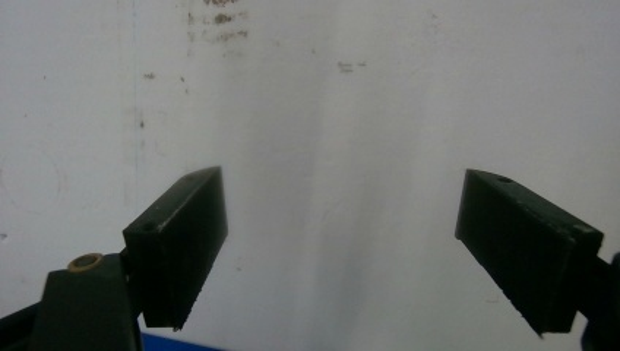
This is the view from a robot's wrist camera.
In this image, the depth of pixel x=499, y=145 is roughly 17.9 cm.
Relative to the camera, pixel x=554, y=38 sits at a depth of 16.7 cm.
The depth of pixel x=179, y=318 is 7.5 cm.
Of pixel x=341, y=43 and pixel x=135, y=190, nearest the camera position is pixel x=341, y=43.
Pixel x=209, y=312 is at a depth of 22.1 cm.
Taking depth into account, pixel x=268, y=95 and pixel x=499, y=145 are 13.7 cm apart.
